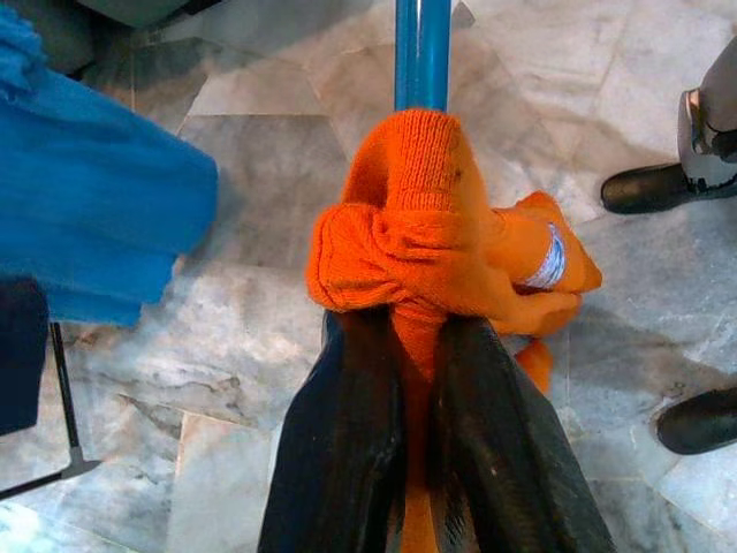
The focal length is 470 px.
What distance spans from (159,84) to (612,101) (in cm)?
90.5

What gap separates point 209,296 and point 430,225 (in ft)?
2.994

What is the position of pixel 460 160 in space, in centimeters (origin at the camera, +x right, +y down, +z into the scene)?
(1.5, -1.9, 7.8)

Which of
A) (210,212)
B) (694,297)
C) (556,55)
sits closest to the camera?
(694,297)

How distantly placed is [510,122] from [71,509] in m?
1.186

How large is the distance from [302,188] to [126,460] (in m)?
0.675

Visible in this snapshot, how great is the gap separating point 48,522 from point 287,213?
2.853ft

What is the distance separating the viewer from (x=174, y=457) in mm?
923

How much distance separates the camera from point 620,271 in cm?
68.7

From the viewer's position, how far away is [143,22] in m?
0.962

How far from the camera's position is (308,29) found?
91.5 centimetres

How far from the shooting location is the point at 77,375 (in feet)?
3.338

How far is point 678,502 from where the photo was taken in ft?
2.084

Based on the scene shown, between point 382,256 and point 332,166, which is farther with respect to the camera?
point 332,166

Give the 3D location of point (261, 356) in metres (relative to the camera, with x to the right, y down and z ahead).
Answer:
(-0.207, 0.153, 0.873)

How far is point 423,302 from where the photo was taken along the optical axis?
0.257ft

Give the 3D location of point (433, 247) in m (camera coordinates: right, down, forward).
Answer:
(0.010, -0.005, 0.075)

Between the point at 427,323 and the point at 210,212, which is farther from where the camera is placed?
the point at 210,212

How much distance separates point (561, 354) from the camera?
2.290 feet

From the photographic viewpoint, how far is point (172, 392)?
3.070ft

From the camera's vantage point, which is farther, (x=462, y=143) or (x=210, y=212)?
(x=210, y=212)

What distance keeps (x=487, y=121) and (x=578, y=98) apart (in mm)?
145

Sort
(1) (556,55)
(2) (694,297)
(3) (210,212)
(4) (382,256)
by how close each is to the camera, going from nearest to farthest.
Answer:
(4) (382,256) < (2) (694,297) < (1) (556,55) < (3) (210,212)
